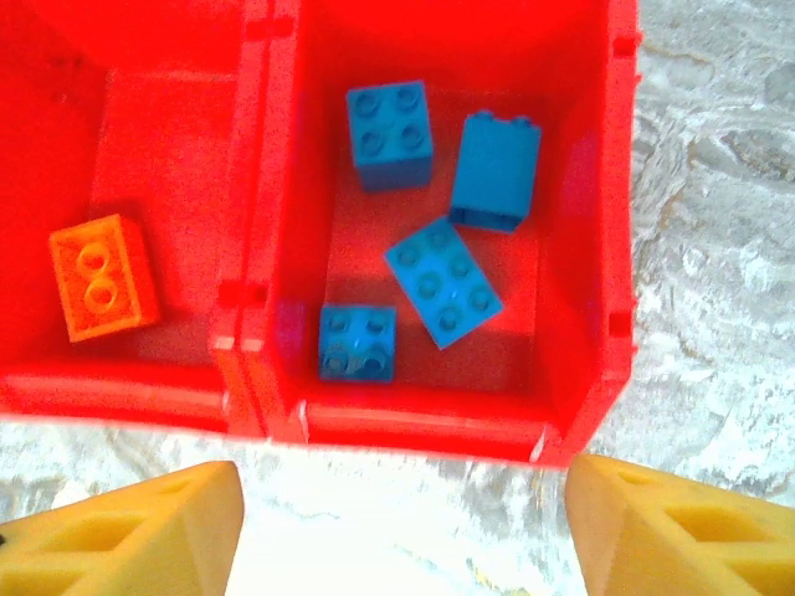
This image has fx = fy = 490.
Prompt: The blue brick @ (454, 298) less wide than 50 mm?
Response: yep

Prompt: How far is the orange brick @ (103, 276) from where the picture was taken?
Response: 212 mm

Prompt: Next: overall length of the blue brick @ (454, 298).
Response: 47 mm

